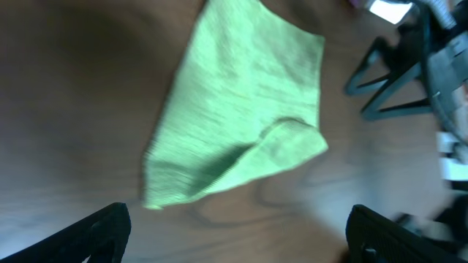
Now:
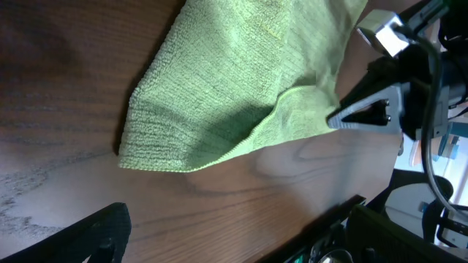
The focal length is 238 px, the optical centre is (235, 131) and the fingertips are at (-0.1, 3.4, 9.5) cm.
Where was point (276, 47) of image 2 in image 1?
[246, 102]
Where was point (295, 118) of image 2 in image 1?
[287, 148]
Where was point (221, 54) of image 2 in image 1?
[204, 118]
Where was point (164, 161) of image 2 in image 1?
[173, 197]
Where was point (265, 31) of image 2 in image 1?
[234, 94]
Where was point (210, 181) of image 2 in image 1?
[220, 214]
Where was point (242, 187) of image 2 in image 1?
[253, 217]
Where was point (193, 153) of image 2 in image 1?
[194, 189]
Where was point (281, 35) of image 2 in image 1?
[246, 93]
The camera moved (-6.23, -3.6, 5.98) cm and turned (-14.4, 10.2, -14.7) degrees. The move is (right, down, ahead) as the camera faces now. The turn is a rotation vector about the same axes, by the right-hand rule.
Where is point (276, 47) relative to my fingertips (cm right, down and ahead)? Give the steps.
Same point in image 1: (246, 102)
Lens distortion: small
With the camera's turn undone = (246, 102) rotated by (14.4, -10.2, 14.7) degrees = (219, 37)
Disparity in x = 219 - 276 = -57 px
Pixels from centre = 219 - 235 = -16 px
Depth = (focal length * move right - pixels from centre * move ahead) / disparity = (238 * (-6.23) - (-16) * 5.98) / (-57) = (-1482.74 - (-95.68)) / (-57) = -1387.06 / (-57) = 24.3 cm
Right of the camera = (x - centre x) * depth / focal length = (276 - 235) * 24.3 / 238 = 4.2 cm
Down from the camera = (y - centre y) * depth / focal length = (47 - 131) * 24.3 / 238 = -8.6 cm
From the fingertips = (right, down, depth) - fingertips = (4.2, -8.6, 24.3) - (-0.1, 3.4, 9.5) = (4.3, -12.0, 14.8) cm
If I closed now, would that point be between the fingertips? no
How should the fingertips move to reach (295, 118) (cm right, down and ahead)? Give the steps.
Same point in image 1: (287, 148)
Lens distortion: small
With the camera's turn undone = (287, 148) rotated by (14.4, -10.2, 14.7) degrees = (246, 96)
Disparity in x = 246 - 295 = -49 px
Pixels from centre = 246 - 235 = 11 px
Depth = (focal length * move right - pixels from centre * move ahead) / disparity = (238 * (-6.23) - 11 * 5.98) / (-49) = (-1482.74 - 65.78) / (-49) = -1548.52 / (-49) = 31.6 cm
Right of the camera = (x - centre x) * depth / focal length = (295 - 235) * 31.6 / 238 = 8.0 cm
Down from the camera = (y - centre y) * depth / focal length = (118 - 131) * 31.6 / 238 = -1.7 cm
From the fingertips = (right, down, depth) - fingertips = (8.0, -1.7, 31.6) - (-0.1, 3.4, 9.5) = (8.1, -5.1, 22.1) cm
If I closed now, would that point be between the fingertips? no
